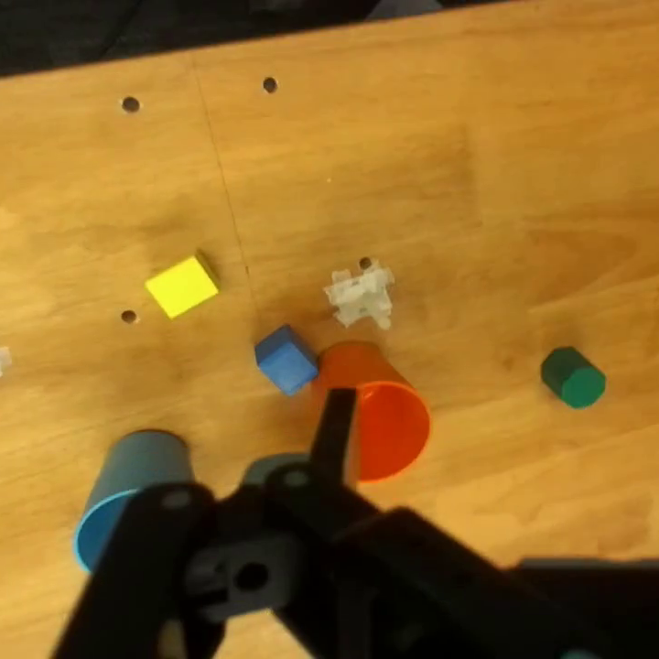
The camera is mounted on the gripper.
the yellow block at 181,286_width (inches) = 1.4
